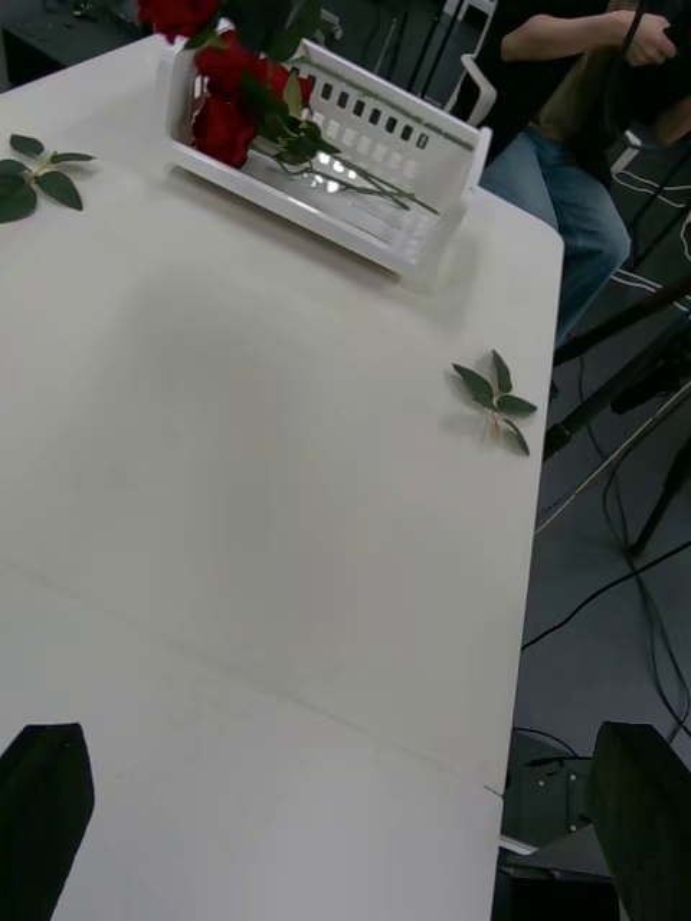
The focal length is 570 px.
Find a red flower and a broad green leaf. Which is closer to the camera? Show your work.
Red flower: at (226, 130), depth ≈ 64.5 cm
Broad green leaf: at (58, 187), depth ≈ 58.1 cm
Compare the depths: 58.1 < 64.5
Closer: broad green leaf
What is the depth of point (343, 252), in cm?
69.7
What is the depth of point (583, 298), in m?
1.51
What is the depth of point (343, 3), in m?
3.09
